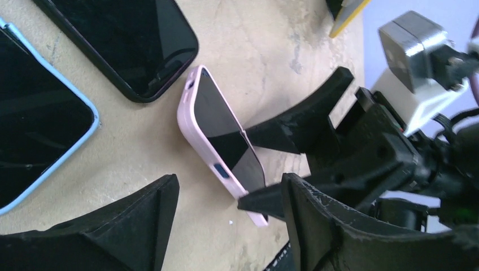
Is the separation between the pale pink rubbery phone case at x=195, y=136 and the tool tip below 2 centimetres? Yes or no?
no
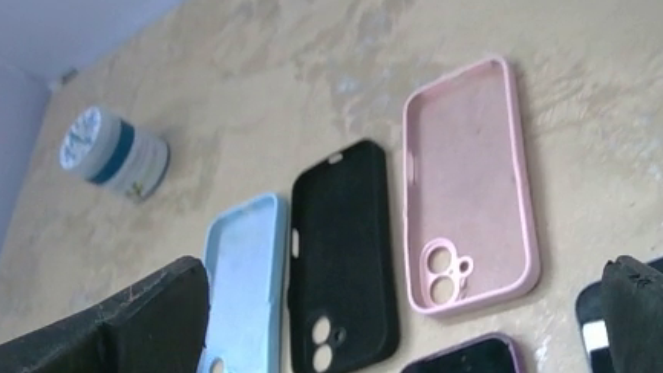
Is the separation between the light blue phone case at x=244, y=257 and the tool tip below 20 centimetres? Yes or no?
no
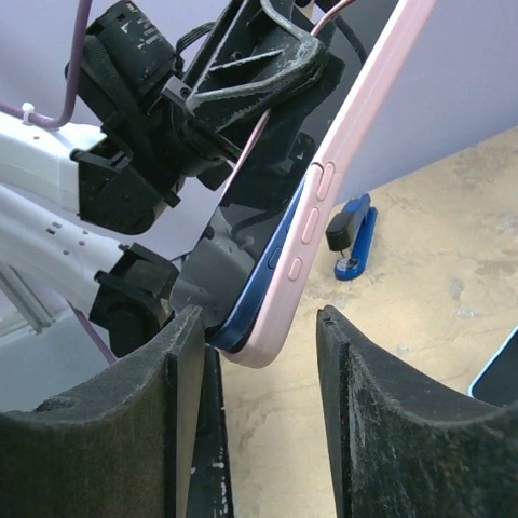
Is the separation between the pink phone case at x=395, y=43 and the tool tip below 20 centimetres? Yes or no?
yes
